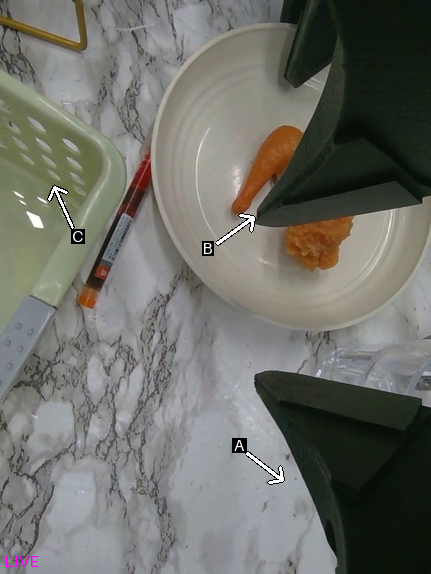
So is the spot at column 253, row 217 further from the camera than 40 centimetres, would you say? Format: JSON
{"estimate": false}
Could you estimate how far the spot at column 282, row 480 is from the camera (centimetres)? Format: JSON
{"estimate_cm": 22.8}
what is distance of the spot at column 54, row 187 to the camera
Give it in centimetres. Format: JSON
{"estimate_cm": 20.0}
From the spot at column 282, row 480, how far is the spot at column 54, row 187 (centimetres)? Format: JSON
{"estimate_cm": 23.0}
